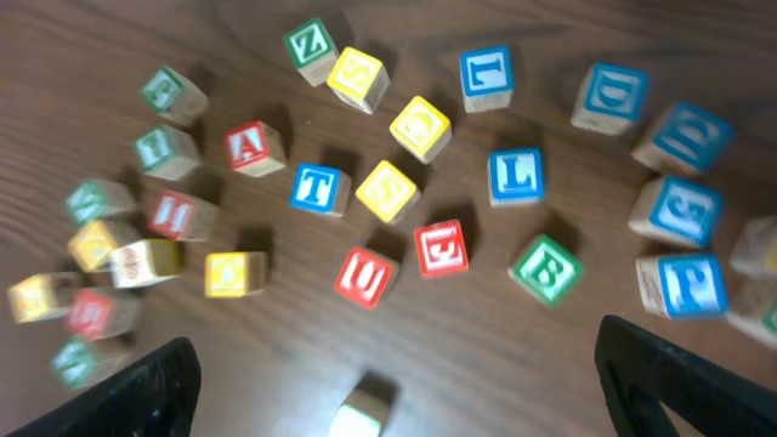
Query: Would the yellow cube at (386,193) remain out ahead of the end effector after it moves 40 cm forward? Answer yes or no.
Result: no
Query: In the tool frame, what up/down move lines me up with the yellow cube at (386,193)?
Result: 0.021 m down
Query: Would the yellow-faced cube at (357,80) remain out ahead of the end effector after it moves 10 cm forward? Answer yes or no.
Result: yes
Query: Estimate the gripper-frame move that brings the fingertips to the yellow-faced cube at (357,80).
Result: 0.020 m to the left; 0.044 m up; 0.208 m forward
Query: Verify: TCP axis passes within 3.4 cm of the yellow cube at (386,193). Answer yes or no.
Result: yes
